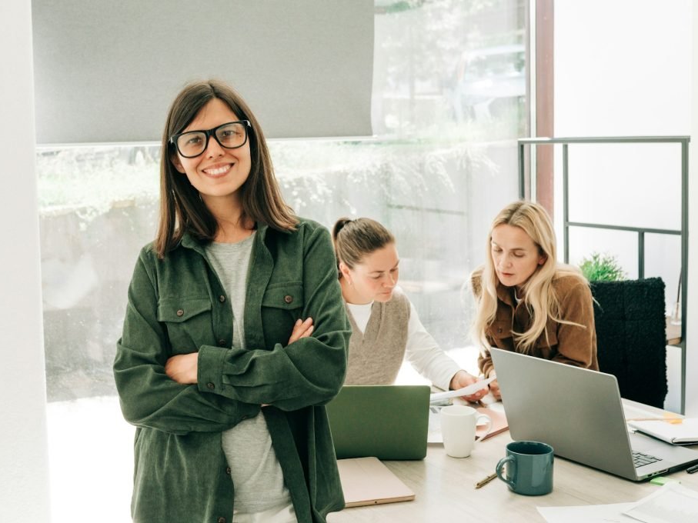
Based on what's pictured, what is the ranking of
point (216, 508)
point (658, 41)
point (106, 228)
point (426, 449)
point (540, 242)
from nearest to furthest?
point (216, 508), point (426, 449), point (540, 242), point (106, 228), point (658, 41)

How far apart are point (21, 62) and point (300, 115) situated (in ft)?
3.60

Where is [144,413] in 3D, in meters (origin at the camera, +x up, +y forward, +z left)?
(-0.28, 1.47, 0.37)

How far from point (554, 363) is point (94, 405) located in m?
1.90

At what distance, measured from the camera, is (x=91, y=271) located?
294 cm

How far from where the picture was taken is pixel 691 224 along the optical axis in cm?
315

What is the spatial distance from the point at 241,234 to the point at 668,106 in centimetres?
257

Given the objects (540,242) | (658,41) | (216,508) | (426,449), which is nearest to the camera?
(216,508)

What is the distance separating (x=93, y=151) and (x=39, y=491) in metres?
1.16

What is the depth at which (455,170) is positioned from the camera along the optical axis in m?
3.78

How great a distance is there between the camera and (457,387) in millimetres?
2416

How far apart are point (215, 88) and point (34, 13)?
52.1 inches

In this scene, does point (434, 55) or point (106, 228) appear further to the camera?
point (434, 55)

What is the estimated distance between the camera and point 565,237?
383cm

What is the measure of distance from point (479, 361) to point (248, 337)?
3.94 feet

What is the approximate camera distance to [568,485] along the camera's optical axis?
1693 millimetres

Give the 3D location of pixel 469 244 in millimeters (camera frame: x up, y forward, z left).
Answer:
(79, 3890, -577)

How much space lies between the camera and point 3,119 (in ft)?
7.40

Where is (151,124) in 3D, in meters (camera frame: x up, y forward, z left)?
(0.47, 2.80, 0.68)

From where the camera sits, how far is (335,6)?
3.11 meters

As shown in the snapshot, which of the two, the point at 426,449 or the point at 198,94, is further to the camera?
the point at 426,449

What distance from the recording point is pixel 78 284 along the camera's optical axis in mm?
2926

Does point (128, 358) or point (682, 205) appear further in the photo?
point (682, 205)
